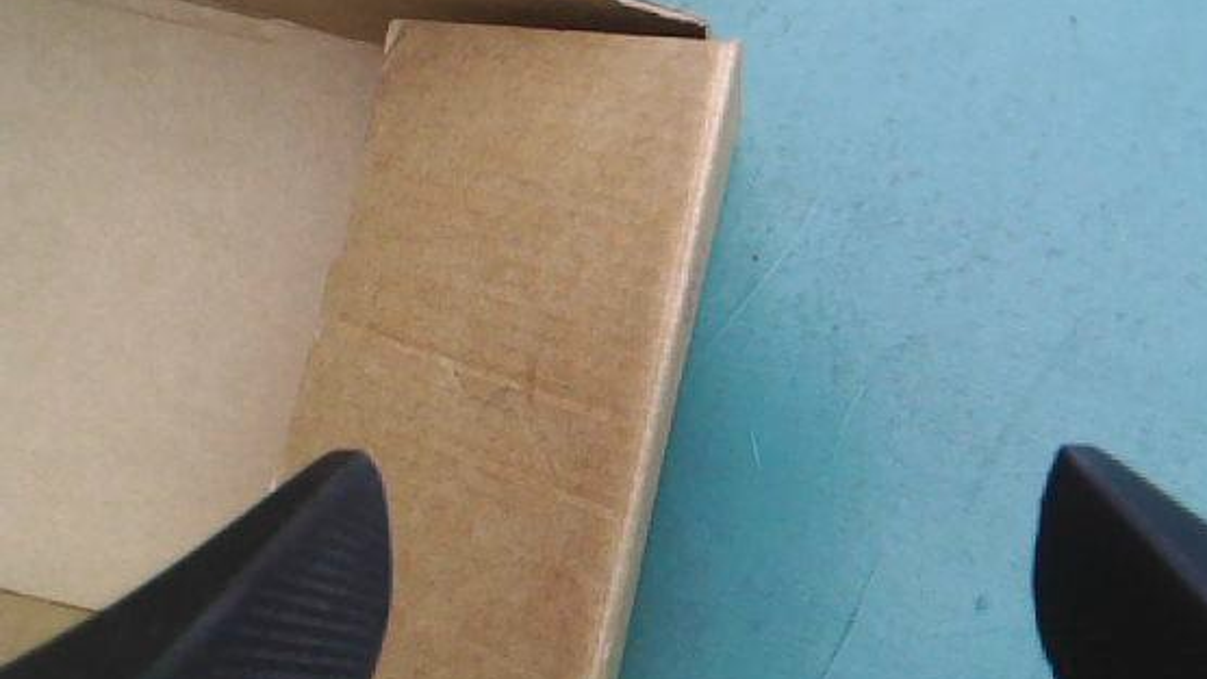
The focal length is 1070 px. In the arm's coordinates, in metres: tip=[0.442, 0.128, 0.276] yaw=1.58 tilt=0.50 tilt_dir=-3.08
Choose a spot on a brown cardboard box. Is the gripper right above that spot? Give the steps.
Brown cardboard box: at (291, 244)
Spot straight below the gripper: (712, 440)
Offset right in the image: about -0.124 m
Offset up in the image: about 0.055 m
Image right, in the arm's axes = (cos(yaw), sin(yaw)) = (cos(1.58), sin(1.58)) = (-0.009, 1.000)
Image up, in the arm's axes = (-sin(yaw), cos(yaw)) = (-1.000, -0.009)
Move = offset right * image right + offset up * image up = -0.124 * (-0.009, 1.000) + 0.055 * (-1.000, -0.009) = (-0.054, -0.124) m
Target = tip + move = (0.442, 0.128) + (-0.054, -0.124) = (0.388, 0.004) m
Distance to move = sqrt((-0.054)^2 + (-0.124)^2) = 0.135 m
Lined up (within 0.02 m)? 0.135 >= 0.02, so no
